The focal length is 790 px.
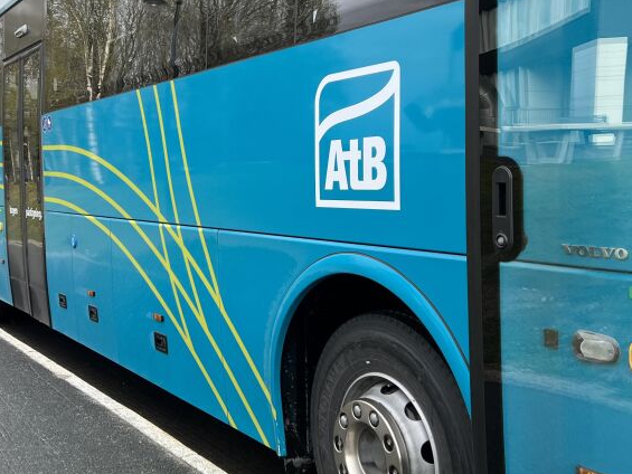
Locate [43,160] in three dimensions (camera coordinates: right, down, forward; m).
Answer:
(-2.44, -0.68, 6.85)

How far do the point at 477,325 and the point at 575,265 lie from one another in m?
0.44

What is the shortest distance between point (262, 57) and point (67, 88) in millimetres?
3163

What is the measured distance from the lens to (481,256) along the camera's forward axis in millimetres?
2459

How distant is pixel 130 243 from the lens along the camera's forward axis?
515 centimetres

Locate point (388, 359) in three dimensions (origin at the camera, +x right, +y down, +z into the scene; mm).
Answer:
(272, 463, 3032)

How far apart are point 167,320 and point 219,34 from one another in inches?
69.2

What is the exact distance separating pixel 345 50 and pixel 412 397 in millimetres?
1359

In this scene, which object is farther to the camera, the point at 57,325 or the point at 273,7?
the point at 57,325

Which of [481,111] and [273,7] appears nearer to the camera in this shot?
[481,111]

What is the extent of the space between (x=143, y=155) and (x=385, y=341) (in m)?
2.46

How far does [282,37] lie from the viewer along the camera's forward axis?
3517 millimetres

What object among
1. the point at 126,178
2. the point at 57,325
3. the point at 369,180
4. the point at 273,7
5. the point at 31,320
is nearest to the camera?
the point at 369,180

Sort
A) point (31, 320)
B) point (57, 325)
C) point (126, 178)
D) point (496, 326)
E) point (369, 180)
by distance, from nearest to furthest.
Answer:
point (496, 326) → point (369, 180) → point (126, 178) → point (57, 325) → point (31, 320)

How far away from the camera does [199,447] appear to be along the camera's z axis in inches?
189

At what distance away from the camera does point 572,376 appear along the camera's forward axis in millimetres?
2214

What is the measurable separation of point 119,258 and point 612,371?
12.8 feet

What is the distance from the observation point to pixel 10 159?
783 cm

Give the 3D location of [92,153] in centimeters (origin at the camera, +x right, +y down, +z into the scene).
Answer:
(-167, -62, 575)

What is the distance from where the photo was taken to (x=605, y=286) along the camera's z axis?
2.10 metres

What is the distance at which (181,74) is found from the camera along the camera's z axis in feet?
14.3

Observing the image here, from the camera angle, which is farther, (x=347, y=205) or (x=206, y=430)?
(x=206, y=430)

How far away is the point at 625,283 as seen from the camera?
6.73 ft
